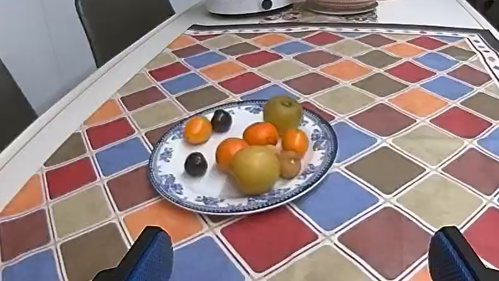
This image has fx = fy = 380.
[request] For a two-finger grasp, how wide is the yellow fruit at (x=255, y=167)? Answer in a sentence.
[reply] The yellow fruit at (x=255, y=167) is roughly 4.6 centimeters across.
